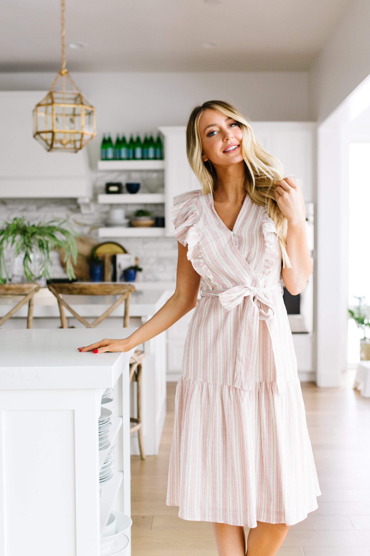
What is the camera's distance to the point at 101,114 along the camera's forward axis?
593 cm

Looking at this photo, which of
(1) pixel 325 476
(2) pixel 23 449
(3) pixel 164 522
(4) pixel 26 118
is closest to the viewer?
(2) pixel 23 449

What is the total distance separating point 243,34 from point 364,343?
2.83 m

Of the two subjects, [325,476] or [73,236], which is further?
[73,236]

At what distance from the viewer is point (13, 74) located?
587cm

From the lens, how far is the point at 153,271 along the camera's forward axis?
5936 mm

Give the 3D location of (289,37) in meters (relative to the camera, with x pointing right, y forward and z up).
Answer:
(0.81, 4.85, 1.87)

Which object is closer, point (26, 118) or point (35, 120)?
point (35, 120)

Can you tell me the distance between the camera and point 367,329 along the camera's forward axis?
19.1ft

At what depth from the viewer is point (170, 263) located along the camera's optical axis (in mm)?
5926

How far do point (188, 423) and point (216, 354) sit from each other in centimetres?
20

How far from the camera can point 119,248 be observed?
587cm

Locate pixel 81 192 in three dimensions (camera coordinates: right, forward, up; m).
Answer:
(-0.92, 5.58, 0.76)

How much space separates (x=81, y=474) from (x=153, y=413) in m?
2.07

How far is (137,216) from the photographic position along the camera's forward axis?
5782 millimetres

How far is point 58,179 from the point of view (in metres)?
5.58

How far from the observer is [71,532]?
1.53m

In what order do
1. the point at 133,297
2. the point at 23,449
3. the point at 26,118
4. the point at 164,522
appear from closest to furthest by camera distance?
the point at 23,449, the point at 164,522, the point at 133,297, the point at 26,118

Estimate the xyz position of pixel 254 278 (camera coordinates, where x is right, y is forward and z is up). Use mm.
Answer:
(182, 1622, -1)

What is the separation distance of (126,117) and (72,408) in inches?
189

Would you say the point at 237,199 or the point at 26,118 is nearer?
the point at 237,199

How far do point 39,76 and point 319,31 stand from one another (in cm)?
265

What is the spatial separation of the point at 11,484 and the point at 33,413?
0.19 metres
